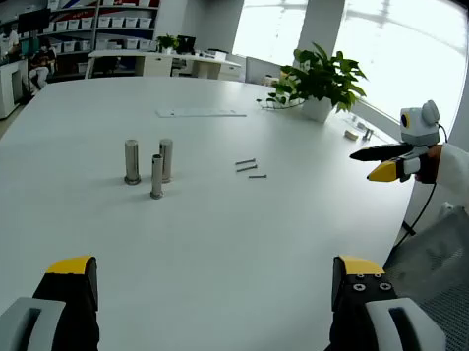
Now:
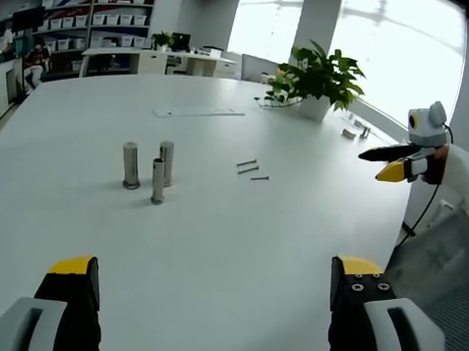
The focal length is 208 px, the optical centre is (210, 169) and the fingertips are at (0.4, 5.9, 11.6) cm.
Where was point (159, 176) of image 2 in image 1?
[157, 172]
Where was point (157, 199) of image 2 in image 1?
[156, 193]
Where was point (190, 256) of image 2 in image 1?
[186, 250]
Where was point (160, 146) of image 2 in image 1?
[160, 143]
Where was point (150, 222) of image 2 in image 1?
[150, 218]
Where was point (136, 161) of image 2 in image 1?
[136, 158]
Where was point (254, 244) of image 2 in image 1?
[251, 240]
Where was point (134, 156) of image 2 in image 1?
[135, 153]
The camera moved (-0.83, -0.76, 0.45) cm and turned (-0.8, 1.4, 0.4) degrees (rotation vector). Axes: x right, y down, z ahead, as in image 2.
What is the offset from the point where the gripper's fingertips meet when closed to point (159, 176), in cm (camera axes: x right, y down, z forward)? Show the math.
Same point in image 1: (157, 172)
Lens distortion: small
Without the rotation = (157, 172) rotated by (0.8, -1.4, -0.4) degrees = (152, 169)
Disparity in x = 152 - 159 = -7 px, too small to triangulate
Estimated depth ≈ 24.7 cm
Right of the camera ≈ -6.2 cm
Down from the camera ≈ 0.9 cm
From the fingertips = (right, down, depth) - fingertips = (-6.2, 0.9, 24.7) - (0.4, 5.9, 11.6) = (-6.6, -5.0, 13.1) cm
Would the fingertips close on that exact spot? no
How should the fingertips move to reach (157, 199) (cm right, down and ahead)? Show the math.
Same point in image 1: (156, 193)
Lens distortion: small
Without the rotation = (156, 193) rotated by (0.8, -1.4, -0.4) degrees = (151, 191)
Disparity in y = 191 - 199 = -8 px, too small to triangulate
Estimated depth ≈ 26.5 cm
Right of the camera ≈ -6.9 cm
Down from the camera ≈ 3.9 cm
From the fingertips = (right, down, depth) - fingertips = (-6.9, 3.9, 26.5) - (0.4, 5.9, 11.6) = (-7.3, -2.0, 14.9) cm
Would the fingertips close on that exact spot? no
